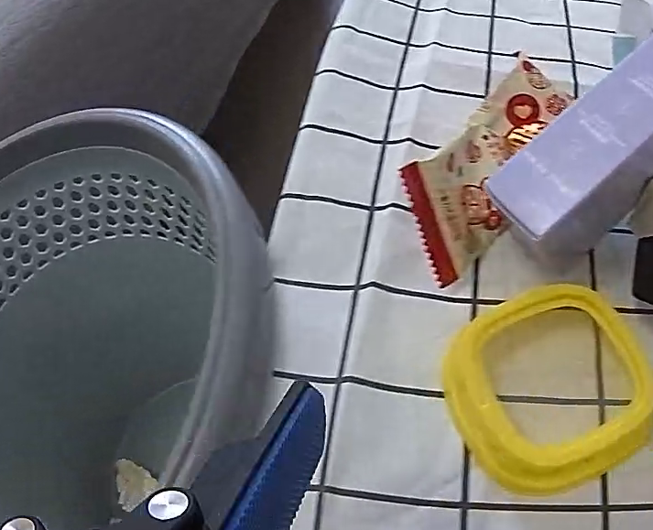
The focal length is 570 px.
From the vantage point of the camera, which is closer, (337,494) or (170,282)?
(337,494)

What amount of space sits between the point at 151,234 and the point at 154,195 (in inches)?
1.55

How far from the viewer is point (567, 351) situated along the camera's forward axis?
0.619ft

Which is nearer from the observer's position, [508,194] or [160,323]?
[508,194]

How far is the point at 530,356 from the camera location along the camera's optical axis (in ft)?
0.63

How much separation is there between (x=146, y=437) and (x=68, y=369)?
9.2cm

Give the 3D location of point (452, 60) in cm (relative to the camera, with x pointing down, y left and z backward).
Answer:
(-11.0, -6.3, -28.2)

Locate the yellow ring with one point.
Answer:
(547,386)

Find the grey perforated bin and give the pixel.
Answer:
[31,332]

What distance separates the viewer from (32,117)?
1.306 feet

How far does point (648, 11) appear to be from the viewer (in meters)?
0.19

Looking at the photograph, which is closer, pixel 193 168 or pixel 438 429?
pixel 438 429

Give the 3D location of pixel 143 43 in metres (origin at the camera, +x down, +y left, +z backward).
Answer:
(-0.213, 0.195, -0.514)

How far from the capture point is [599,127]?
0.17m

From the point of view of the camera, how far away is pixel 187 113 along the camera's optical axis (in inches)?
24.26

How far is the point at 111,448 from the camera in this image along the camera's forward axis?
43.4 centimetres

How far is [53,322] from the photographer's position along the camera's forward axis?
36.8cm

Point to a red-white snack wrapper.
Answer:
[480, 178]

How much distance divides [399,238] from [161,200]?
14.8 centimetres

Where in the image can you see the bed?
[31,3]

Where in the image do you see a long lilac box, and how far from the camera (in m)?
(635, 121), 0.166 m

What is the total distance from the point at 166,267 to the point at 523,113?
0.23m
